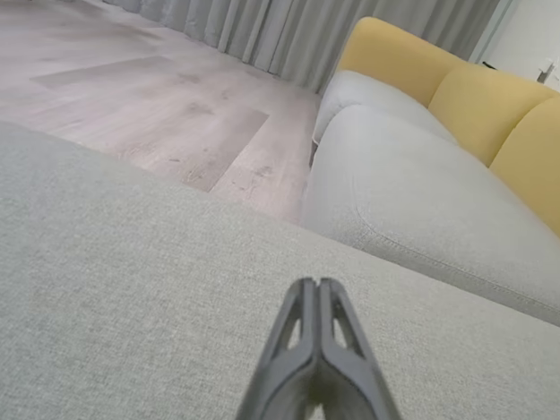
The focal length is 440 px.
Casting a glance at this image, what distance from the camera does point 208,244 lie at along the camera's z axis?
326 mm

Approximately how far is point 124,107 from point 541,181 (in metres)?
1.416

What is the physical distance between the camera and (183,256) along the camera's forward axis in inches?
11.86

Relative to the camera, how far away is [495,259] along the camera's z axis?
636 mm

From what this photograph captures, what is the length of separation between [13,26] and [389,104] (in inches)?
64.61

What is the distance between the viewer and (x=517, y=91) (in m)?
1.656

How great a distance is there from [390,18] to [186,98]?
2069mm

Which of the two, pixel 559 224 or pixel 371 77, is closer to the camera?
pixel 559 224

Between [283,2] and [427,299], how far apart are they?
348.2 centimetres

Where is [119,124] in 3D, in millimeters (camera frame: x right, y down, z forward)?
(-518, -273, 1496)

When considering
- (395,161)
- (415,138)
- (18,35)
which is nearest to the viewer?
(395,161)

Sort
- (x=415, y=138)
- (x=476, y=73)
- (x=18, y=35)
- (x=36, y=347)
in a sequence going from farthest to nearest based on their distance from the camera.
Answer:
(x=476, y=73) > (x=18, y=35) > (x=415, y=138) > (x=36, y=347)

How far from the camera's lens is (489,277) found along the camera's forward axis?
0.607 metres

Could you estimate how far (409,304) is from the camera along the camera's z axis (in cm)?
35.3

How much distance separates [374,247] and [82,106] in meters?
1.273

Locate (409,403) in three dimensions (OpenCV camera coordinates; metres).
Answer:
(0.075, 0.113, 0.241)

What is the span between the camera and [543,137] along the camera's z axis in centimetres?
133.2

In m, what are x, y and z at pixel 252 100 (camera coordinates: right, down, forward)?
(-0.150, -0.606, 2.544)

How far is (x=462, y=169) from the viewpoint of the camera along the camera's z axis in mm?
1101

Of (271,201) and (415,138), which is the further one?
(271,201)

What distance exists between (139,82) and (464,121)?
144.8 centimetres

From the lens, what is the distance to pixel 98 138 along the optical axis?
1.344 meters

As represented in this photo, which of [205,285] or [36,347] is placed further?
[205,285]
